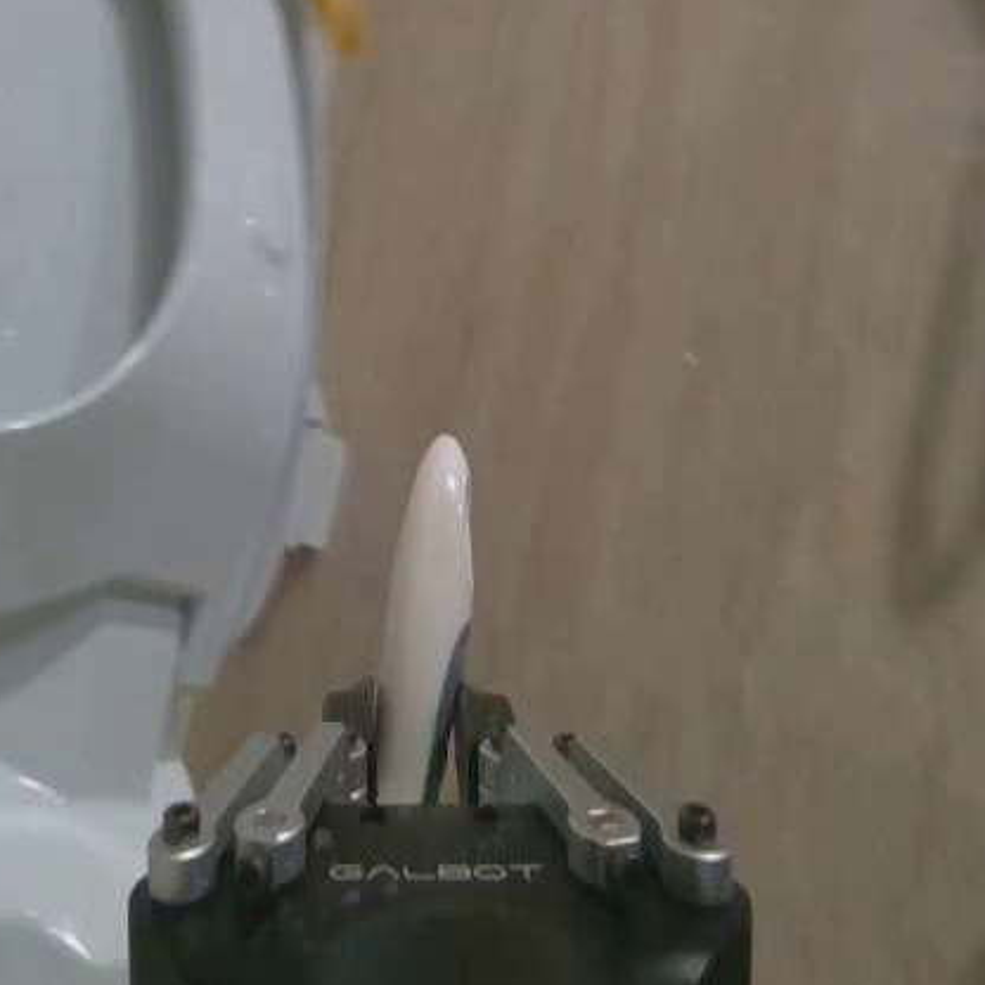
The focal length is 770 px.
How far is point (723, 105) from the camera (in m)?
0.632
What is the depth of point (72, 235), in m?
0.397
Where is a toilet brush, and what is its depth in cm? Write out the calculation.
Location: (420, 612)
Edges: (387, 615), (469, 626)
Apparent size = √((469 − 387)² + (626 − 615)²) = 83 px
Physical size ≈ 2.1 cm
Depth = focal length × physical size / apparent size = 770 × 2.1 / 83 = 19.5 cm
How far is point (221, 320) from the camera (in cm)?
39.2
